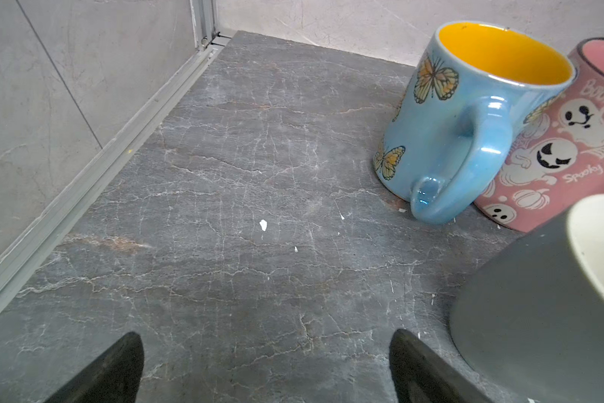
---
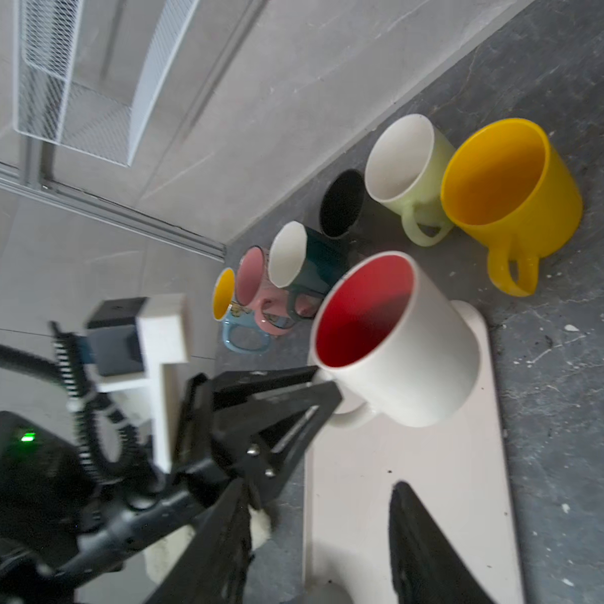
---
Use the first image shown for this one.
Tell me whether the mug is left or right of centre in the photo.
right
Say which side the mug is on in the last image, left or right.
right
